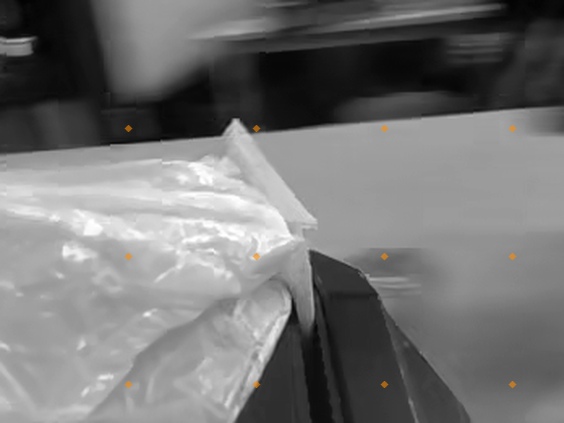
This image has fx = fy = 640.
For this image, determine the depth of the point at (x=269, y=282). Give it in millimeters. 79 mm.
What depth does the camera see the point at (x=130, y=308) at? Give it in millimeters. 74 mm.
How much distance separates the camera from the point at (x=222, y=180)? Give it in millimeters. 95 mm.
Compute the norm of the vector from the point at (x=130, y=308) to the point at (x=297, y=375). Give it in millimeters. 21 mm.
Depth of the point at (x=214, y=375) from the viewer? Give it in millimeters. 70 mm.
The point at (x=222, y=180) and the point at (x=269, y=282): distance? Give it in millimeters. 22 mm.
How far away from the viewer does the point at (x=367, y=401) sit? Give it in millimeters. 68 mm.
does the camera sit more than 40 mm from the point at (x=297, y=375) Yes.
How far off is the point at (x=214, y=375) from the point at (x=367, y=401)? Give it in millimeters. 17 mm.
